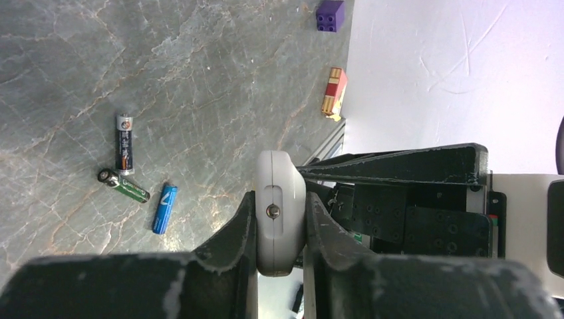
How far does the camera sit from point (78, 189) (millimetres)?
182 millimetres
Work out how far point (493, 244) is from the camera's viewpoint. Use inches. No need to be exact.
6 inches
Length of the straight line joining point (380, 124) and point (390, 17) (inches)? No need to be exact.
10 inches
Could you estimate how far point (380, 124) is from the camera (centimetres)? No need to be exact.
73 centimetres
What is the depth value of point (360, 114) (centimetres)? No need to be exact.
74 centimetres
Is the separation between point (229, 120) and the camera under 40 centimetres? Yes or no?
Yes
